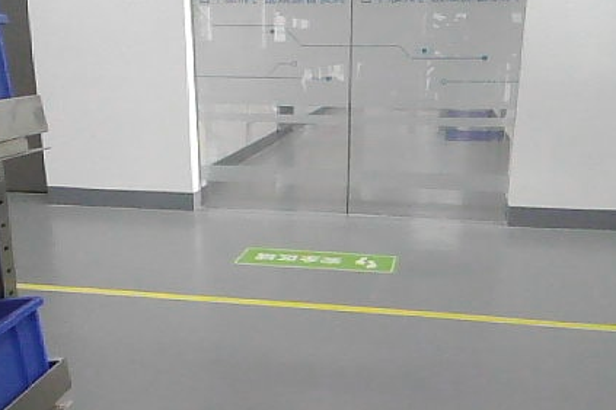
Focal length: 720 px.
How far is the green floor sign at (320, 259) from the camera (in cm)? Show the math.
Real size ≈ 71.0 cm
Endpoints: (241, 255), (395, 264)
Size in the image = √((395 − 241)² + (264 − 255)²) = 154 px
Distance = focal length × real size ÷ size in the image = 720 × 71.0 ÷ 154 = 331.9 cm
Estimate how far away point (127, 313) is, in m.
2.675
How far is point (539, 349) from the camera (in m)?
2.341
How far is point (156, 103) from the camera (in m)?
3.968
